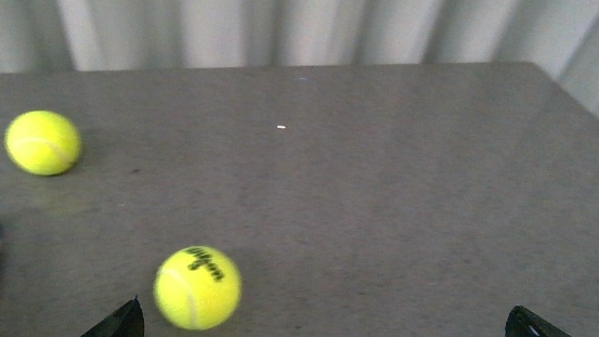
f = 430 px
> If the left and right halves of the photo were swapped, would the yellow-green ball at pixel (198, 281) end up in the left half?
No.
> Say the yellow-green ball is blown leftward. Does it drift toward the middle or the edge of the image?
The edge.
